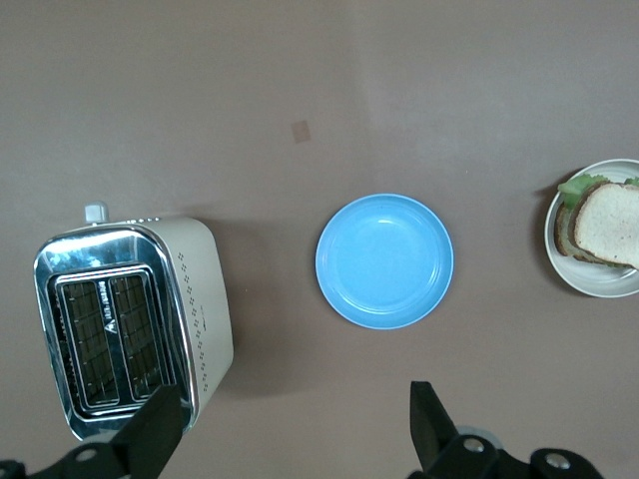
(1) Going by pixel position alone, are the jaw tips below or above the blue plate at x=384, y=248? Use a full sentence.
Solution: In the photo, the jaw tips are below the blue plate at x=384, y=248.
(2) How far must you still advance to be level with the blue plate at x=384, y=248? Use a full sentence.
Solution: The gripper's remaining advance to be level with the blue plate at x=384, y=248 is 41.1 cm.
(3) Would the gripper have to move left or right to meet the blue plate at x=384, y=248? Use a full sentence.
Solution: In this image, the blue plate at x=384, y=248 sits on the gripper's right.
